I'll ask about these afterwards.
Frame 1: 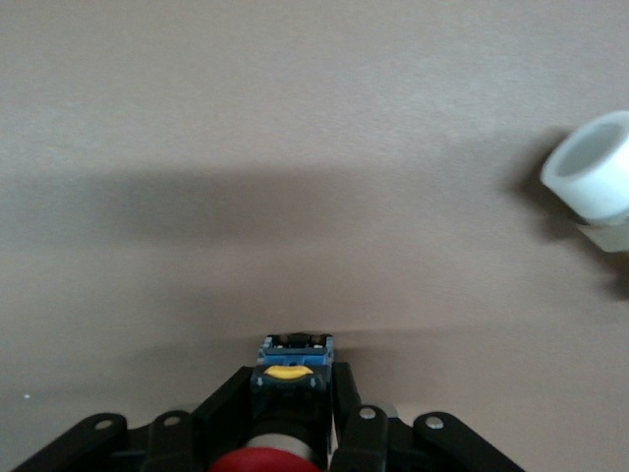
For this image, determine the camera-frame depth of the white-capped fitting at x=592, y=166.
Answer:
Estimated at 5 in.
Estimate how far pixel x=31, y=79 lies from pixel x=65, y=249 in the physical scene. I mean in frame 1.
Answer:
3 in or so.
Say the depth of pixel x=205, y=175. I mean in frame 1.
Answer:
The camera is 6 in from pixel x=205, y=175.
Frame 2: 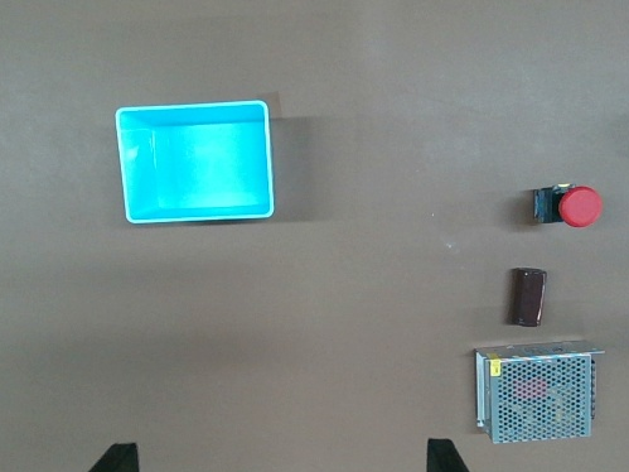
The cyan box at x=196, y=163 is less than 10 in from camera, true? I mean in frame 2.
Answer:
No.
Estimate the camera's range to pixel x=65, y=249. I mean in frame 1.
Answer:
7 in from the camera.
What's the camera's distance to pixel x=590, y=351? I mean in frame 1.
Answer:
Depth: 7 in.
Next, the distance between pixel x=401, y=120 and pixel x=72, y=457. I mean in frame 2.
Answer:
Around 22 in.
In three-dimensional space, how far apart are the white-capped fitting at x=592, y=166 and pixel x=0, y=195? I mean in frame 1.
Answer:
My estimate is 9 in.
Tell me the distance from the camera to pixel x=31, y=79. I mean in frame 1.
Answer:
Estimated at 6 in.
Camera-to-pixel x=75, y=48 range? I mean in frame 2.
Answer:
Approximately 21 in.
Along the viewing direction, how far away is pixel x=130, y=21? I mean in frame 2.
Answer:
Maybe 21 in.
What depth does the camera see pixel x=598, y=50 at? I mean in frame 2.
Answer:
Around 21 in.
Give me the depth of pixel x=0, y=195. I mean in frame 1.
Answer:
Pixel x=0, y=195 sits about 6 in away.
